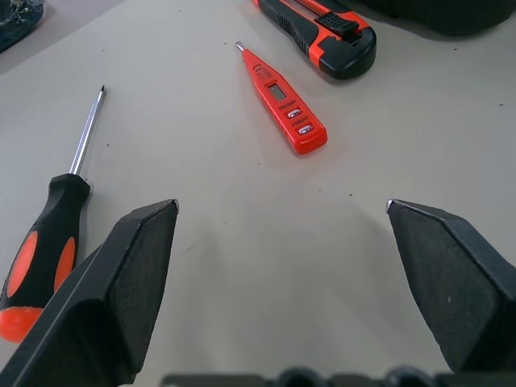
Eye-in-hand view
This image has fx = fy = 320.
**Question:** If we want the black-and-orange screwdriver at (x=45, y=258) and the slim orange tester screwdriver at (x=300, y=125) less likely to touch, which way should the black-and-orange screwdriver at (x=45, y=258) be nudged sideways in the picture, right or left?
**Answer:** left

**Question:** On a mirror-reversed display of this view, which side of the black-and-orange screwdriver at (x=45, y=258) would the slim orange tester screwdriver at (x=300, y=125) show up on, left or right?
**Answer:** left

